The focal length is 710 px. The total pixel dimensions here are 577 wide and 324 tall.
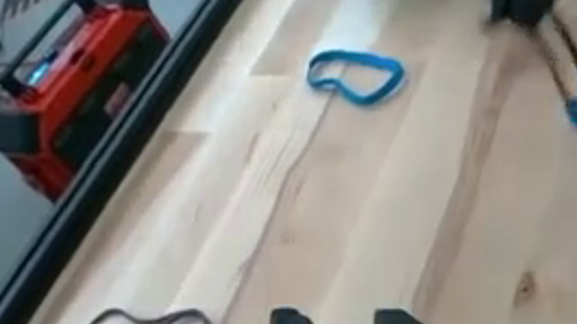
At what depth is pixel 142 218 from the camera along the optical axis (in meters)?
0.436

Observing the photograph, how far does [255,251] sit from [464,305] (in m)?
0.121

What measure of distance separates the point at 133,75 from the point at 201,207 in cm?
145.1

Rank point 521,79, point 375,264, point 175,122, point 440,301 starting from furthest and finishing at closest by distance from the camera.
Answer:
point 175,122 → point 521,79 → point 375,264 → point 440,301

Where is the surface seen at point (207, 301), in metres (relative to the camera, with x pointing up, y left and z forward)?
(-0.074, 0.043, 0.367)

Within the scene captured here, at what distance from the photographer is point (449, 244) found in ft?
1.080

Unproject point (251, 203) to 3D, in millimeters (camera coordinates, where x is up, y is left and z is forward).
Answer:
(-24, 22, 405)

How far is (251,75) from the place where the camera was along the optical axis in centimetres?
49.4

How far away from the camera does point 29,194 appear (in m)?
2.134

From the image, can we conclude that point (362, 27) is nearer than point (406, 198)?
No

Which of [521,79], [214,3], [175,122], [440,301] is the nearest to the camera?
[440,301]

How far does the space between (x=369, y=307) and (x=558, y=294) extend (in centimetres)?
8.3

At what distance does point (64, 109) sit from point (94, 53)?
159mm

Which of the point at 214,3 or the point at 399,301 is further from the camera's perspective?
the point at 214,3

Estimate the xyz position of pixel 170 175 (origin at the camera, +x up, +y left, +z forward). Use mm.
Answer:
(-9, 76, 455)

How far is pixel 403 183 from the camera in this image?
36.7 centimetres

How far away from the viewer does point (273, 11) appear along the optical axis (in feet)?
1.765

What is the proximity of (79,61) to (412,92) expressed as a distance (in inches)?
55.36

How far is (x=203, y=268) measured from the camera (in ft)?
1.264

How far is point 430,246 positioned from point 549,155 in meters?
0.073

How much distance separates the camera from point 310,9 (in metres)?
0.520

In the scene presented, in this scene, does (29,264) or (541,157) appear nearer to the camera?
(541,157)

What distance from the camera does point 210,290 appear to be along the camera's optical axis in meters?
0.371
